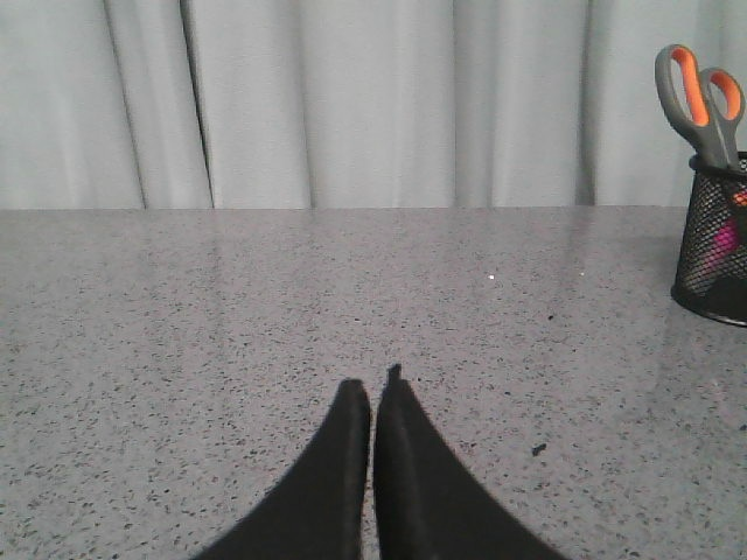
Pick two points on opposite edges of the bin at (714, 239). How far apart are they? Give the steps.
Real span ≈ 9.6 cm
Edge pixels: (709, 166), (709, 317)
Span in pixels = 317 - 166 = 151 px
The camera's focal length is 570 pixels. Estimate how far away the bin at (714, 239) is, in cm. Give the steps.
Distance from the camera = focal length * real span / span in pixels = 570 * 9.6 / 151 = 36.2 cm
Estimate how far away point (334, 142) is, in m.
0.62
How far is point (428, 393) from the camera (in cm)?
29.3
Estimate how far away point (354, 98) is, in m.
0.60
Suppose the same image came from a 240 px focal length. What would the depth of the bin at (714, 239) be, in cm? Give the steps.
Distance from the camera = focal length * real span / span in pixels = 240 * 9.6 / 151 = 15.3 cm
